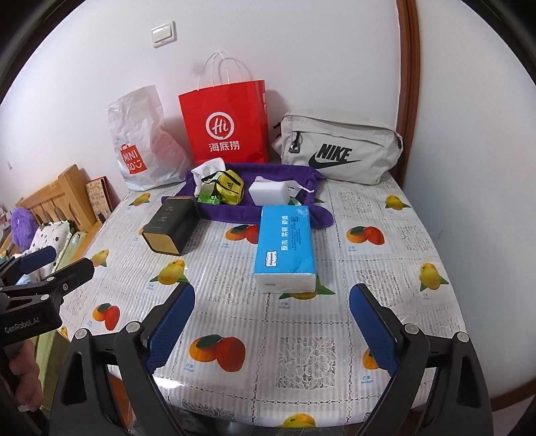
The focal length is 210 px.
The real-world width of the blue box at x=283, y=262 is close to 8.4 cm.
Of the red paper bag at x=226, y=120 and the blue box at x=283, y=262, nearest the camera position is the blue box.
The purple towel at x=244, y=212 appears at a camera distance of 42.9 cm.
